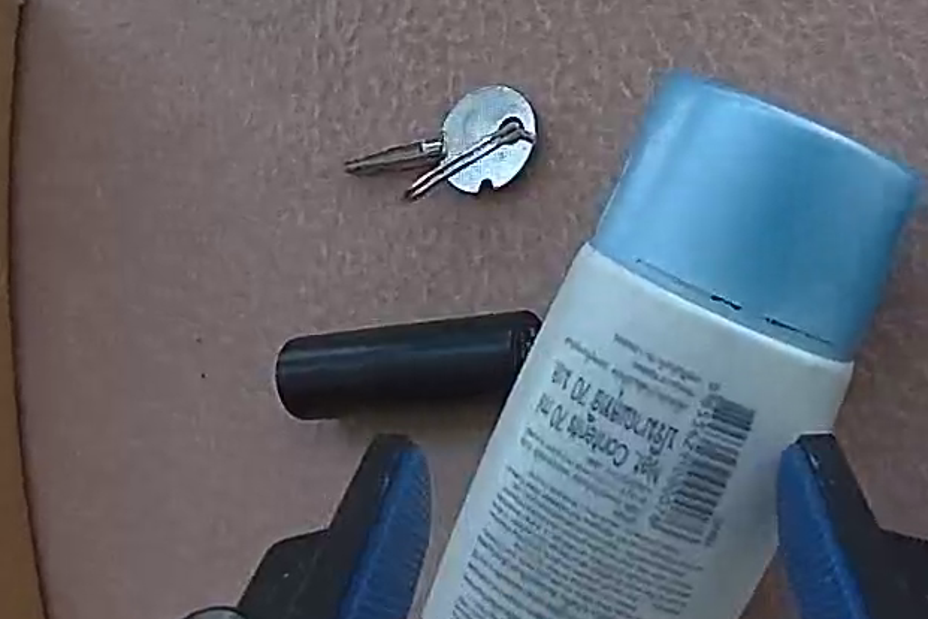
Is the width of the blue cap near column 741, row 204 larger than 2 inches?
no
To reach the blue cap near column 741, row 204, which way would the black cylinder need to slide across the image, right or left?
right
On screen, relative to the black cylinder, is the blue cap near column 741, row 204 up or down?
up
